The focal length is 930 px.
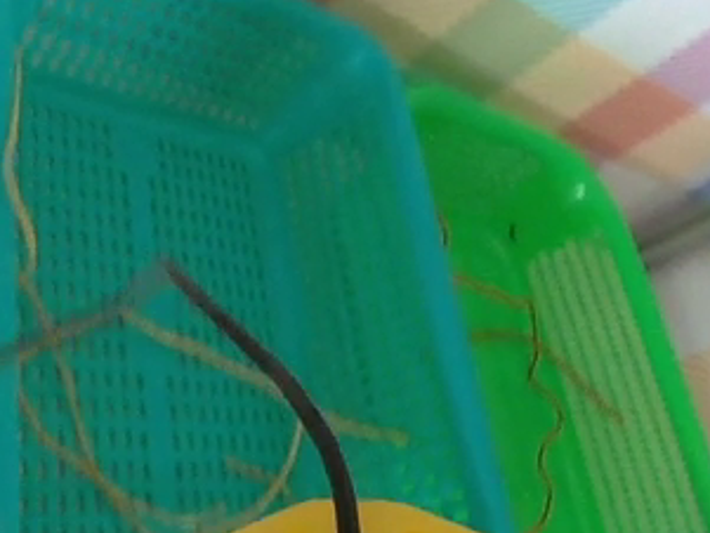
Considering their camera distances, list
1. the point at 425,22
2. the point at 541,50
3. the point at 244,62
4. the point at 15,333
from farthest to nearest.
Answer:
1. the point at 541,50
2. the point at 425,22
3. the point at 244,62
4. the point at 15,333

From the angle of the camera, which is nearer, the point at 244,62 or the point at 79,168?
the point at 79,168

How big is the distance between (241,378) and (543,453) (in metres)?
0.270

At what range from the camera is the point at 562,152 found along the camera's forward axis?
2.367ft

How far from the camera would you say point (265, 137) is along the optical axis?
1.982 ft

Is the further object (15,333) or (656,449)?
(656,449)

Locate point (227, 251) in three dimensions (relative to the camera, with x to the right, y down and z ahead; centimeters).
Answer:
(-7.6, -1.0, 55.6)

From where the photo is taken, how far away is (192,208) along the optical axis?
551 millimetres

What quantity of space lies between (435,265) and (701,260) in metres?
0.526

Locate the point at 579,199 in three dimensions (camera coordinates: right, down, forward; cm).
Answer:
(17.7, -5.4, 73.4)

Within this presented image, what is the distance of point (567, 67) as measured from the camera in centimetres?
69.1

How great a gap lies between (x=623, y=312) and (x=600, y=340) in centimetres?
2.8

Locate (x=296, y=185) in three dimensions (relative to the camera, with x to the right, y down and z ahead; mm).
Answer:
(-38, -52, 590)

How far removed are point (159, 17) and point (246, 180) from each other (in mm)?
126

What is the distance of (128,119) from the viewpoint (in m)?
0.546

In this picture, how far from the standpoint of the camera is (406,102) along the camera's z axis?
0.568 metres

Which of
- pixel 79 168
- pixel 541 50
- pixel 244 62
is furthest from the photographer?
pixel 541 50

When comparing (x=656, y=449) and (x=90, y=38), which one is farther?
(x=656, y=449)

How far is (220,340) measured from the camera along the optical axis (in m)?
0.524

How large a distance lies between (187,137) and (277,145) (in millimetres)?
61

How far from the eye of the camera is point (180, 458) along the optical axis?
47.4 centimetres

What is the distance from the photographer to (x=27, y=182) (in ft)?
1.573

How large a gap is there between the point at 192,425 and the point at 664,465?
35.6cm
